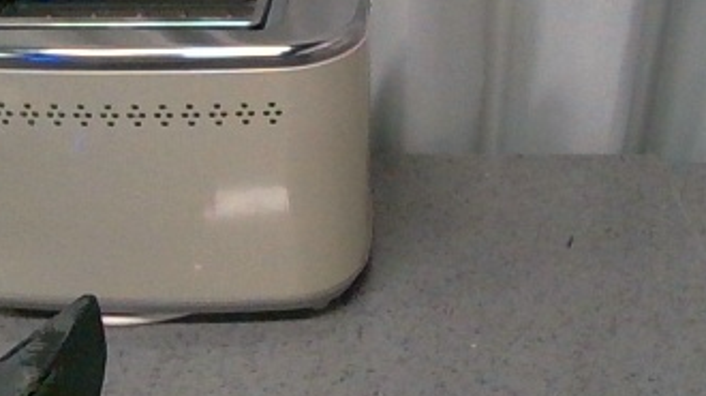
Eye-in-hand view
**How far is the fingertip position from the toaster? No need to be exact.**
approx. 34 cm

